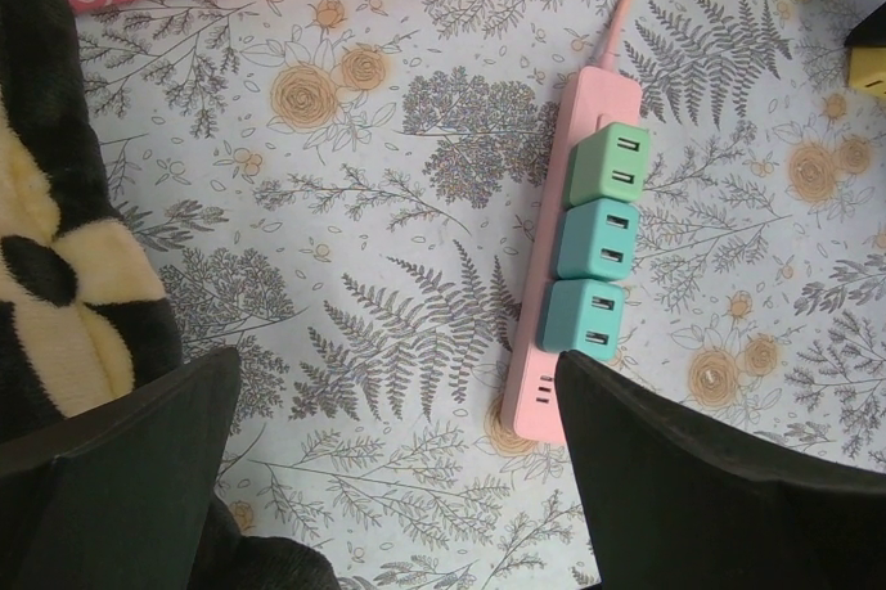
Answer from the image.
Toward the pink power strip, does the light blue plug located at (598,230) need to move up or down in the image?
up
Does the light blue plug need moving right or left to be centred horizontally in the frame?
left
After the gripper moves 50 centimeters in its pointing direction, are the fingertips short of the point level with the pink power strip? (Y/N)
N
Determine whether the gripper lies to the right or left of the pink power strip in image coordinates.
left
